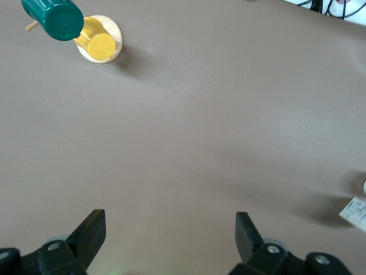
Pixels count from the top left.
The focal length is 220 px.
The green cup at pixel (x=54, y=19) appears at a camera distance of 36.8 cm.
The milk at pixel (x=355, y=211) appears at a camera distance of 66.1 cm.
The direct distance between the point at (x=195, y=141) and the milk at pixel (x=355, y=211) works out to 52.6 cm.
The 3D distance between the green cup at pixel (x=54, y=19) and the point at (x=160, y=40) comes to 31.2 cm.
